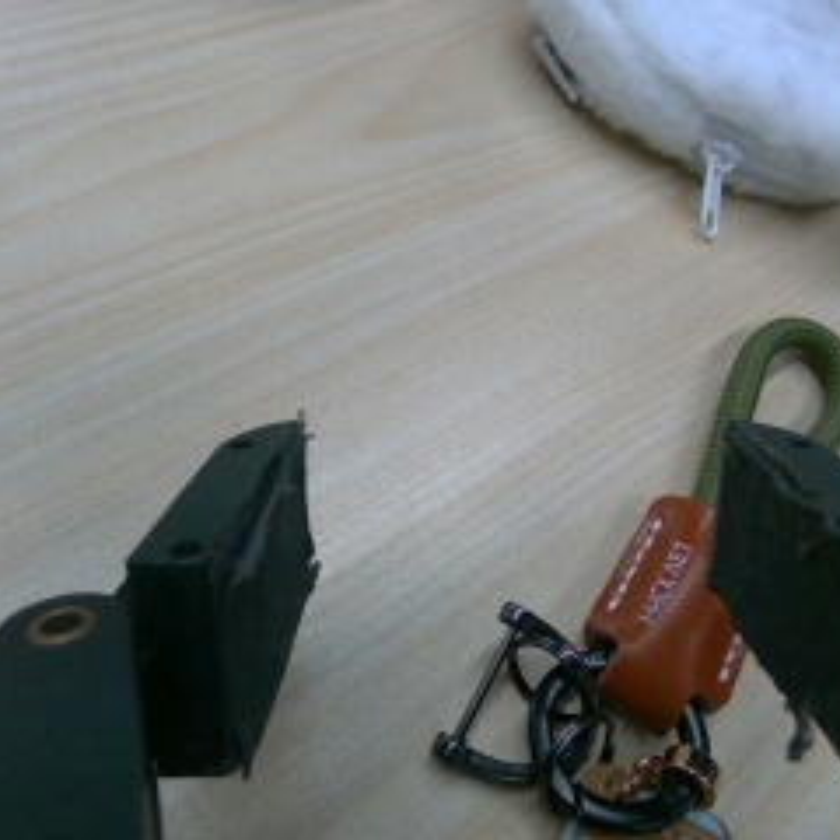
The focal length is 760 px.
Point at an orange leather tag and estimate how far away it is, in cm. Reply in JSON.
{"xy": [659, 621], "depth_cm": 12.0}
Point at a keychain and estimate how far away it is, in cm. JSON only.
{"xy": [656, 670], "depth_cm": 11.6}
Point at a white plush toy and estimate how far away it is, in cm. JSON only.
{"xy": [810, 96], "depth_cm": 18.6}
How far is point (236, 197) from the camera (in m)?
0.167
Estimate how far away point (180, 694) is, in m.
0.068
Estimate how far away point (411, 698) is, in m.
0.116
